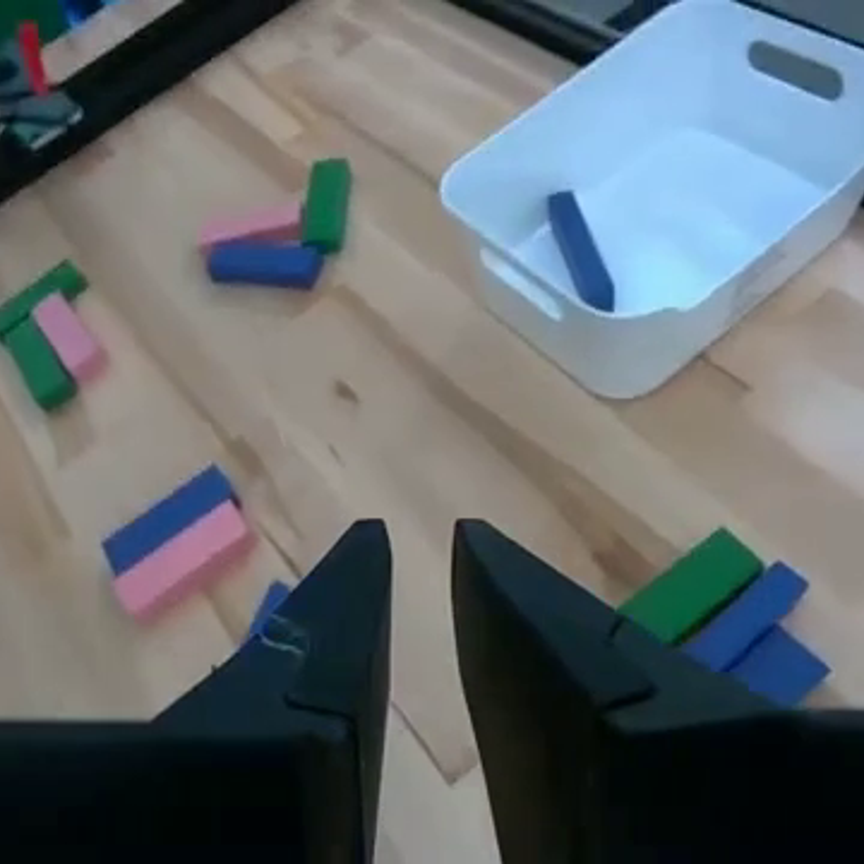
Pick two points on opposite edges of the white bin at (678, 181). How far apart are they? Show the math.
Real size ≈ 21.0 cm
Opposite edges: (502, 320), (838, 41)
Apparent size = sqrt((838 - 502)^2 + (320 - 41)^2) = 437 px
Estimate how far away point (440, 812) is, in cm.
32.2
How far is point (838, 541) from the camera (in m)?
0.34
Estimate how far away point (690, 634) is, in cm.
32.2
